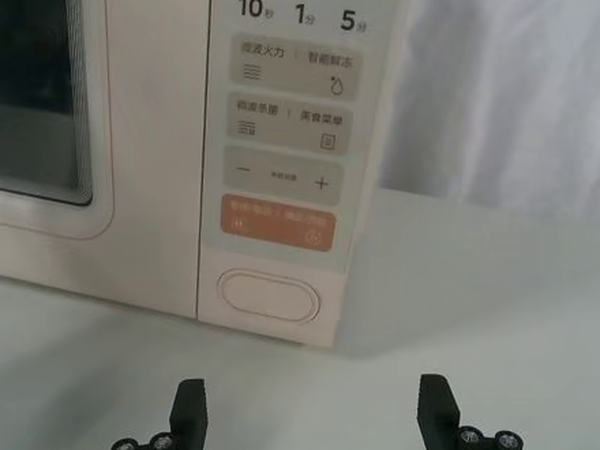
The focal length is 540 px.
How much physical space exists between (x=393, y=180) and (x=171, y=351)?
39.0 centimetres

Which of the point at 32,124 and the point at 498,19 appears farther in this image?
the point at 498,19

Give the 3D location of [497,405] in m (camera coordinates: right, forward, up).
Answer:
(0.112, 0.309, -0.103)

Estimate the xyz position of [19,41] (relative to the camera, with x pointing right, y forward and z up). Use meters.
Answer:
(-0.139, 0.259, 0.091)

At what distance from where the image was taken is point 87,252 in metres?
0.310

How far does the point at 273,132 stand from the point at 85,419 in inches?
6.66

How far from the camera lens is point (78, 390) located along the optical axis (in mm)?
278

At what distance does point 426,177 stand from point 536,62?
16.5cm

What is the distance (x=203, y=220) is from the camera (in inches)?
11.12

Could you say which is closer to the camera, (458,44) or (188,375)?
(188,375)

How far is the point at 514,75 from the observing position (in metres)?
0.556

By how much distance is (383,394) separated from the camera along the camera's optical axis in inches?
12.02

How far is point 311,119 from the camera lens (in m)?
0.247

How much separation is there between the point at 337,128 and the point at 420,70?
363 mm

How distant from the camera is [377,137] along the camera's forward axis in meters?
0.252

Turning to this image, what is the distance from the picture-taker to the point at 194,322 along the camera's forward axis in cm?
33.4

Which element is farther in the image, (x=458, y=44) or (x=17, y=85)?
(x=458, y=44)

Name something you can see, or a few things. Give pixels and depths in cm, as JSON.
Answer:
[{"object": "orange rectangular button", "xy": [276, 225], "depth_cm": 27.6}]
